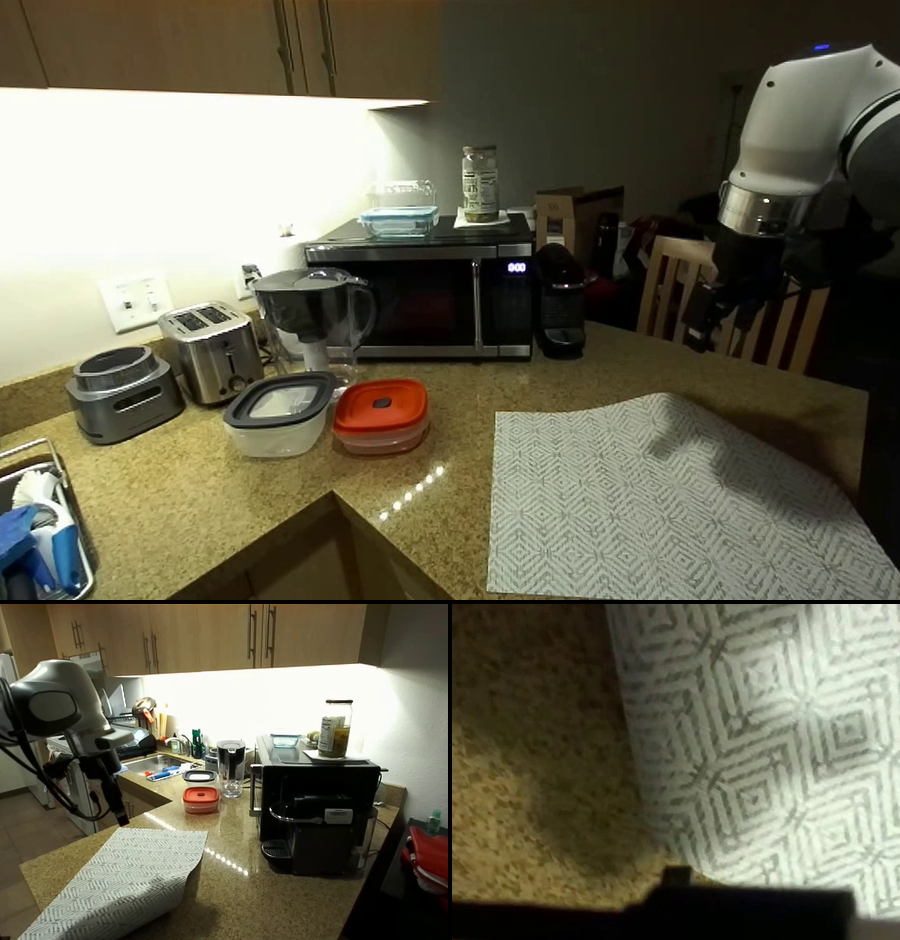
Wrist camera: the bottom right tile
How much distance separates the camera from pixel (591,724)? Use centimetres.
Pixel (591,724) sits about 41.3 cm away.
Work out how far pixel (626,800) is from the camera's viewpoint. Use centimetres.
43.3 cm.
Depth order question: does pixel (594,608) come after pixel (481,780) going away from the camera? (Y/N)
N
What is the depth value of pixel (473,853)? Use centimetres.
47.7 cm.
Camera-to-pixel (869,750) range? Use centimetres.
38.3 cm, roughly.
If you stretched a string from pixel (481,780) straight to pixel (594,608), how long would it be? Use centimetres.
It's about 14.7 cm.
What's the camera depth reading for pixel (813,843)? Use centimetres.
Approximately 41.5 cm.
